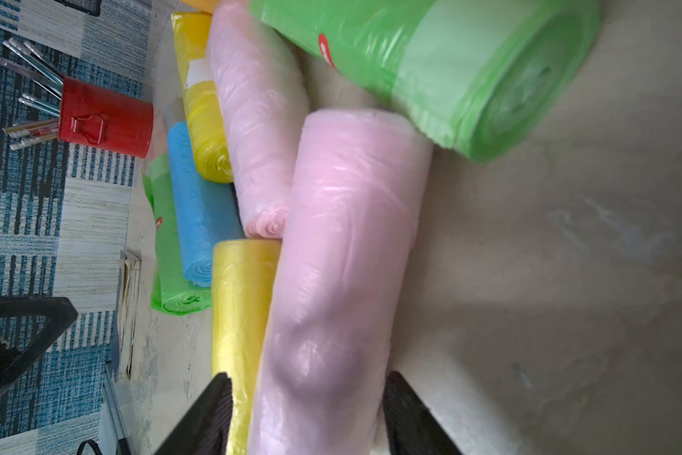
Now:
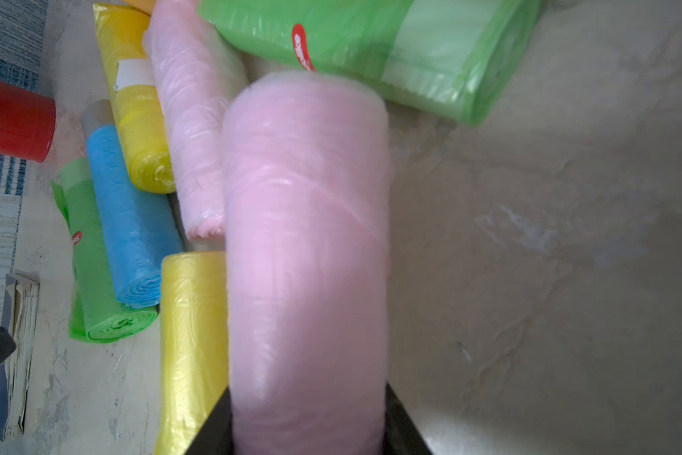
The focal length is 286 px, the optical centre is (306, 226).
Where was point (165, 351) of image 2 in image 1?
[214, 329]
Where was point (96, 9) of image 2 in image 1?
[173, 18]
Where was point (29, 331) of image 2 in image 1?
[134, 298]
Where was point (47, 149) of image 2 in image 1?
[147, 146]
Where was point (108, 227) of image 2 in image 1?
[179, 214]
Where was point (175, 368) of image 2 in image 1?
[221, 345]
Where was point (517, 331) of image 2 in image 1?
[600, 362]
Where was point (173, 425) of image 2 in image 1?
hidden
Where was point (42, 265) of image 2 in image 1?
[143, 244]
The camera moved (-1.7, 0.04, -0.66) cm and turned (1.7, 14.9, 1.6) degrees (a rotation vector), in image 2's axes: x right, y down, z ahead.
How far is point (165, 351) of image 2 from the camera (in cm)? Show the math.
In image 1: (214, 329)
Lens distortion: small, but non-square pixels can throw off triangulation
Depth ≈ 14.9 cm
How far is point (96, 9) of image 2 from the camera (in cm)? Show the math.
In image 1: (173, 18)
Lens distortion: small, but non-square pixels can throw off triangulation
Depth ≈ 21.8 cm
